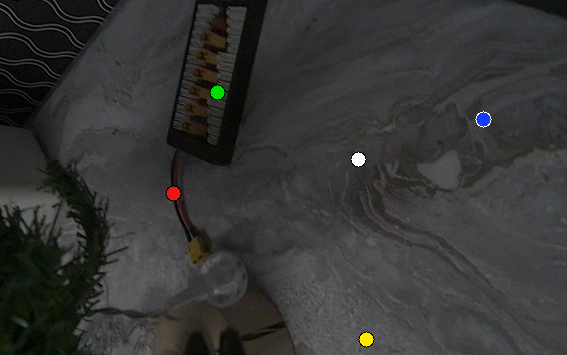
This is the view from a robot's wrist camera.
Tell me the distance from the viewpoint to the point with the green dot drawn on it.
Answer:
Maybe 0.318m.
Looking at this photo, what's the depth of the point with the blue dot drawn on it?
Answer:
The depth is 0.224m.
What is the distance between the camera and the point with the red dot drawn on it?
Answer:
It's 0.358m away.
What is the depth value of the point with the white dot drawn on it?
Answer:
The point with the white dot drawn on it sits about 0.264m away.
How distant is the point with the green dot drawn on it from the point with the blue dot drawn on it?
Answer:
About 0.186m apart.
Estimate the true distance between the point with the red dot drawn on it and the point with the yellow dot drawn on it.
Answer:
Around 0.194m.
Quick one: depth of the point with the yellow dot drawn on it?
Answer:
That's 0.259m.
